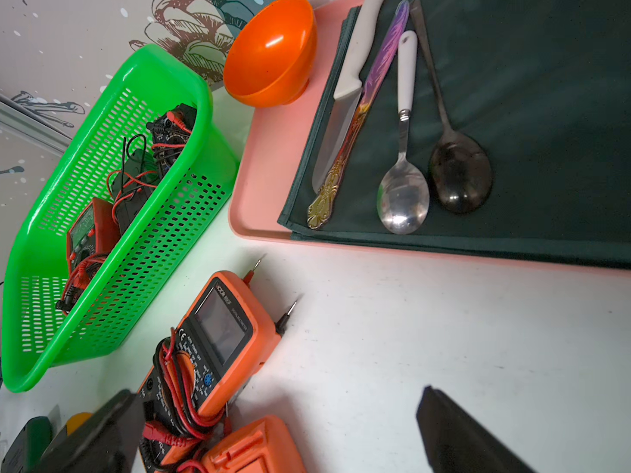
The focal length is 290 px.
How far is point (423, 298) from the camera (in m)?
0.207
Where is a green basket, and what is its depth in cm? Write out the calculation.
Location: (138, 270)
Opposite edges: (3, 378), (206, 87)
Size in pixels = √((206 - 3)² + (378 - 87)²) = 355 px
Physical size ≈ 36.8 cm
Depth = focal length × physical size / size in pixels = 290 × 36.8 / 355 = 30.1 cm
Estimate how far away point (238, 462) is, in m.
0.202
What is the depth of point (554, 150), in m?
0.180
